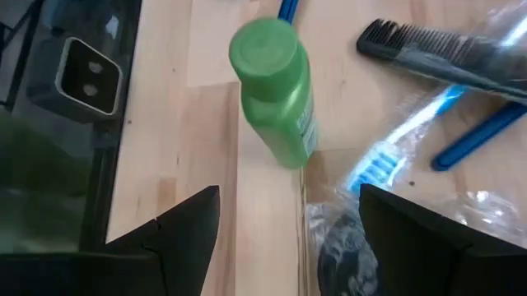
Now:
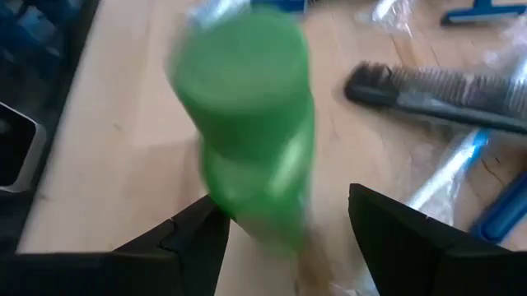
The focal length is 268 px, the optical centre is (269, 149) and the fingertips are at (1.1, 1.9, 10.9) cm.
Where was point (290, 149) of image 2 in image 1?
[291, 96]
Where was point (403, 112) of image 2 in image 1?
[399, 67]
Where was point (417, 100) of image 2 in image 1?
[412, 58]
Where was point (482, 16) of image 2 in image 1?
out of view
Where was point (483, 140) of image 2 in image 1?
[456, 93]
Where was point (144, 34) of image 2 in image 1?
out of view
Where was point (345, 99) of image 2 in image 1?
[356, 52]
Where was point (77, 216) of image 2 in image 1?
[153, 135]
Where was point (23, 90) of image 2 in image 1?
[104, 39]
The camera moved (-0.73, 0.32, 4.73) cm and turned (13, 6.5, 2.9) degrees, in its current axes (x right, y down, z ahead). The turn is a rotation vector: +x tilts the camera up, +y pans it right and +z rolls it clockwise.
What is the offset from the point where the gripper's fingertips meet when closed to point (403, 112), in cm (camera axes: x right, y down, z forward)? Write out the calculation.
Same point in image 1: (399, 67)
Lens distortion: small
Corrected for the turn = (399, 67) rotated by (-13, -6.5, -2.9) degrees = (356, 127)
Shift in x = 356 - 403 = -47 px
Pixels from centre = 356 - 269 = 87 px
Depth = (focal length * move right - pixels from centre * move ahead) / shift = (268 * (-0.73) - 87 * 4.73) / (-47) = (-195.64 - 411.51) / (-47) = -607.15 / (-47) = 12.9 cm
Right of the camera = (x - centre x) * depth / focal length = (403 - 269) * 12.9 / 268 = 6.5 cm
Down from the camera = (y - centre y) * depth / focal length = (112 - 149) * 12.9 / 268 = -1.8 cm
From the fingertips = (right, down, depth) - fingertips = (6.5, -1.8, 12.9) - (1.1, 1.9, 10.9) = (5.4, -3.7, 2.0) cm
Would closing now pinch that exact spot? no
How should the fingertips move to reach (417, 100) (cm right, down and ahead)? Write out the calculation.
Same point in image 1: (412, 58)
Lens distortion: small
Corrected for the turn = (412, 58) rotated by (-13, -6.5, -2.9) degrees = (366, 119)
Shift in x = 366 - 417 = -51 px
Pixels from centre = 366 - 269 = 97 px
Depth = (focal length * move right - pixels from centre * move ahead) / shift = (268 * (-0.73) - 97 * 4.73) / (-51) = (-195.64 - 458.81) / (-51) = -654.45 / (-51) = 12.8 cm
Right of the camera = (x - centre x) * depth / focal length = (417 - 269) * 12.8 / 268 = 7.1 cm
Down from the camera = (y - centre y) * depth / focal length = (100 - 149) * 12.8 / 268 = -2.3 cm
From the fingertips = (right, down, depth) - fingertips = (7.1, -2.3, 12.8) - (1.1, 1.9, 10.9) = (6.0, -4.2, 1.9) cm
Would closing now pinch that exact spot? no
